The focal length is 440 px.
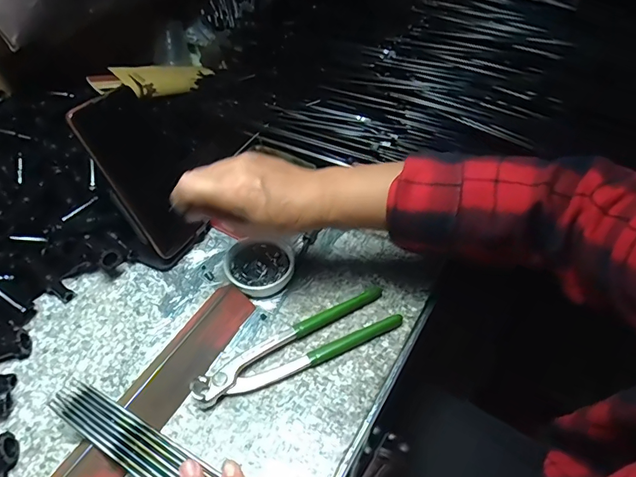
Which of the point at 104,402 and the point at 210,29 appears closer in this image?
the point at 104,402

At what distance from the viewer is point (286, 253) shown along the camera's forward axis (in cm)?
47.3

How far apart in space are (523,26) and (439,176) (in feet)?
1.09

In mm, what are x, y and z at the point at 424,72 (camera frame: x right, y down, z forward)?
(130, -203, 536)

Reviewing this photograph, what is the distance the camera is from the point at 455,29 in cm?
55.7

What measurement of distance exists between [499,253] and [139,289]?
35.9 centimetres

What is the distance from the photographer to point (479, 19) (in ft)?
1.86

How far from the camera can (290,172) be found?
1.220ft

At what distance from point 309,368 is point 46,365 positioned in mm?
246

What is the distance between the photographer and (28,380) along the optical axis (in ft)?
1.30

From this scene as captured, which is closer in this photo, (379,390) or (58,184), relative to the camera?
(379,390)

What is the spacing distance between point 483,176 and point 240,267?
0.26 metres

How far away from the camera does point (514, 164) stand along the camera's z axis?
1.126ft

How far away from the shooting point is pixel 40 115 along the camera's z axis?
549mm

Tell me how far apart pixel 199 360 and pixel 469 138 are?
0.37 meters

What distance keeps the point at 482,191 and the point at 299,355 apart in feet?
0.71

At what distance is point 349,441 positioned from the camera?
1.160ft

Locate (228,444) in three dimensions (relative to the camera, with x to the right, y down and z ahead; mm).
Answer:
(-72, 166, 352)

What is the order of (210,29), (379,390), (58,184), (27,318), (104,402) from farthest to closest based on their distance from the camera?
(210,29) → (58,184) → (27,318) → (379,390) → (104,402)

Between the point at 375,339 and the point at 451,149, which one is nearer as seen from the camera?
the point at 375,339

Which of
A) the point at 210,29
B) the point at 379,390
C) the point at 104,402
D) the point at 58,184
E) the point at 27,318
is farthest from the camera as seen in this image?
the point at 210,29

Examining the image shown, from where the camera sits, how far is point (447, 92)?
50.9 cm

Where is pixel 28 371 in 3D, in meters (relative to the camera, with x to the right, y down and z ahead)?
(-0.266, 0.123, 0.403)
